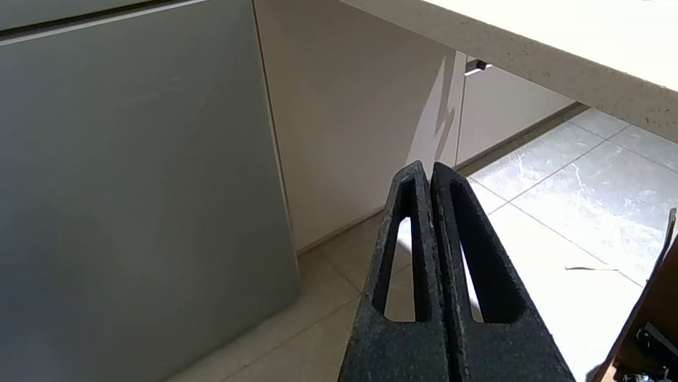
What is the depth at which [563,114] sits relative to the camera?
2059 mm

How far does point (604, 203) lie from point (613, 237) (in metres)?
0.175

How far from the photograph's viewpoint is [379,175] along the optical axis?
1.469 meters

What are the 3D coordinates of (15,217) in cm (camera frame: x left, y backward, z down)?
(49.3, -77.4, 4.1)

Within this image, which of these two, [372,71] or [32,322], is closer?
[32,322]

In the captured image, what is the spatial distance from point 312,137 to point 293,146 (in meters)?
0.057

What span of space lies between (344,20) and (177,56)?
44.3 cm

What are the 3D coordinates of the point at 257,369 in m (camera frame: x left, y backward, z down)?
(0.196, -1.180, 0.438)

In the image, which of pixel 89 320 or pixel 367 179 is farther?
pixel 367 179

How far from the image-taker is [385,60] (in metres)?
1.253

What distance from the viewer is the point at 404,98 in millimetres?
1375

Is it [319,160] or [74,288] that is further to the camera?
[319,160]

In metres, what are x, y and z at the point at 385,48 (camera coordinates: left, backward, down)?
(-0.123, -1.232, -0.372)

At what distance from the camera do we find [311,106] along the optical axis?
3.846 feet

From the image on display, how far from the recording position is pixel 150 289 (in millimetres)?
995

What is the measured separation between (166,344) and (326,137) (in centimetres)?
61.6

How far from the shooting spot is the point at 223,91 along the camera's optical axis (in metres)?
0.888

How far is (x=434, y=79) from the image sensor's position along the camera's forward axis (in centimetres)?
141.9

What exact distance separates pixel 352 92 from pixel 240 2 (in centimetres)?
46.0

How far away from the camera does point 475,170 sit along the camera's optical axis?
1765 mm

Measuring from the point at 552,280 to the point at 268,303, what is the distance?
0.808 meters
